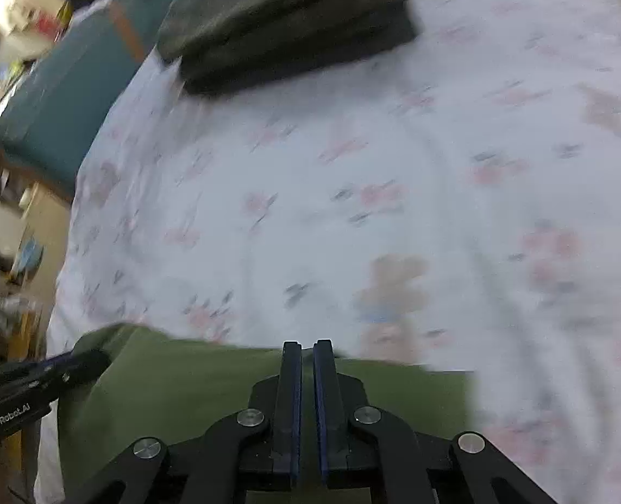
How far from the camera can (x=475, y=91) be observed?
0.826 feet

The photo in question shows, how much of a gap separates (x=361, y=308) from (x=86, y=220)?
17.05 inches

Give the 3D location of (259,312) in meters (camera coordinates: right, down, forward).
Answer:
(-0.039, 0.046, 0.251)

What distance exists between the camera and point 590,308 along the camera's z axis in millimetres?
149

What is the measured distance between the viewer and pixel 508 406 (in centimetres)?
15.4

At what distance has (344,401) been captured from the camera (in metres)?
0.083

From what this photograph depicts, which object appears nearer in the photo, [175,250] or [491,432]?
[491,432]

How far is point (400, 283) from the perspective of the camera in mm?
218

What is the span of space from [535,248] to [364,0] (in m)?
0.279

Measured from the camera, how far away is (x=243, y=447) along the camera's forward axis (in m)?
0.065

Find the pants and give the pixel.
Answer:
(186, 390)

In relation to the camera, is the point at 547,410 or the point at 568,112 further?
the point at 568,112

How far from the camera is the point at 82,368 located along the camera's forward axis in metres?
0.178

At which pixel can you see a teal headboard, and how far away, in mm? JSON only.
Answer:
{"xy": [62, 85], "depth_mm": 417}

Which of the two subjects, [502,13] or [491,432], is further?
[502,13]

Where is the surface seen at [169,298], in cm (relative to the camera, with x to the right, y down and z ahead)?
(-13.3, 4.2, 29.3)

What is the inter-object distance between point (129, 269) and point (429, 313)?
0.308 metres

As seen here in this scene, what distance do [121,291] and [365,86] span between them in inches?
13.37

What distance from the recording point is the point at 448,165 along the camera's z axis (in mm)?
236
